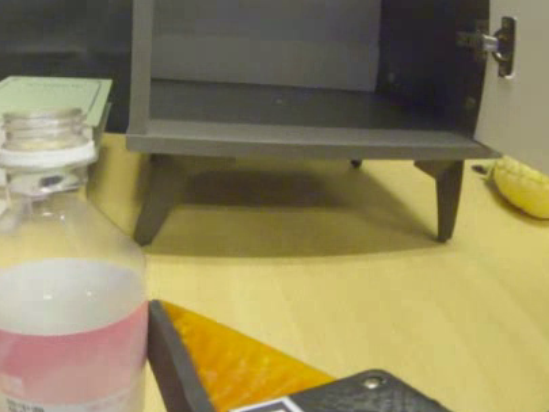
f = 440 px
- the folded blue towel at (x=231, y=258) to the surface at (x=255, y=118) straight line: Folded blue towel not visible.
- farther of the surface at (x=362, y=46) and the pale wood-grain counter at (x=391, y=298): The surface at (x=362, y=46).
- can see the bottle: True.
